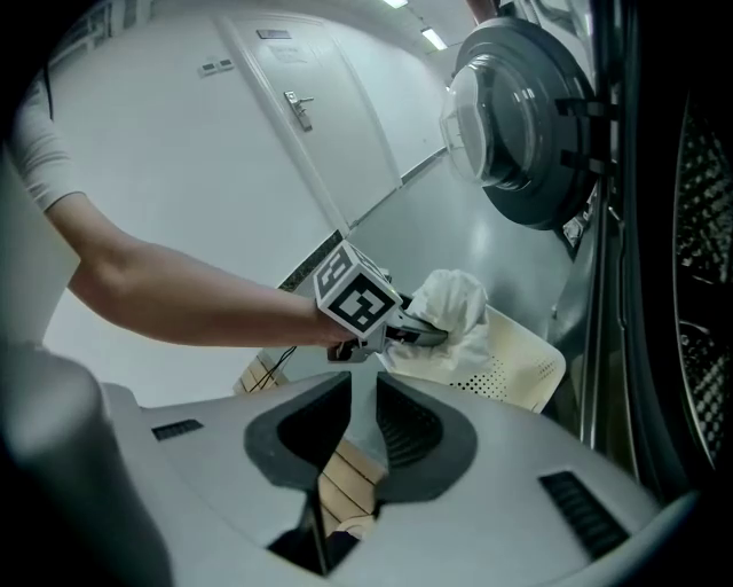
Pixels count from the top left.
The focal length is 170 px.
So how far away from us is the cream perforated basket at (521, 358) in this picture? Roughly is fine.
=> 0.30 metres
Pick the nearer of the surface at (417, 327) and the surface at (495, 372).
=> the surface at (417, 327)
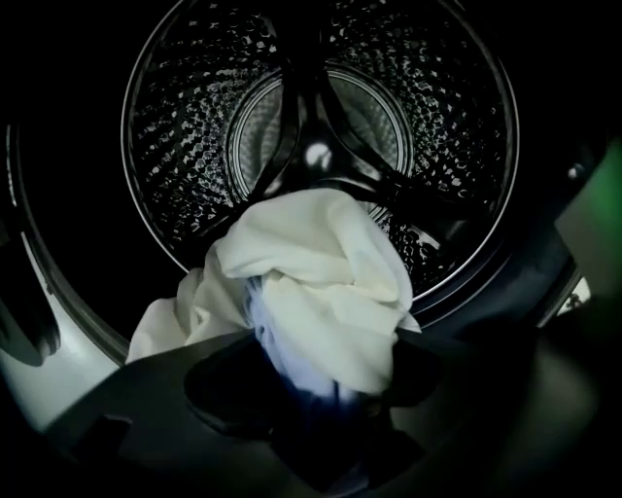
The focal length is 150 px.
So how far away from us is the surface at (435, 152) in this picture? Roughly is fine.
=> 0.27 metres
